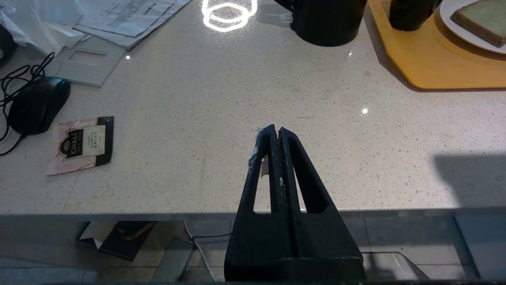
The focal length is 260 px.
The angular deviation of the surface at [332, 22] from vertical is 6°.
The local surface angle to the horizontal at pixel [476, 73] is 0°.
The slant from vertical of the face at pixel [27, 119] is 70°.
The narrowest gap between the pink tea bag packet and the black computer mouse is 9 mm.
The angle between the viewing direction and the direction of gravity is 32°.
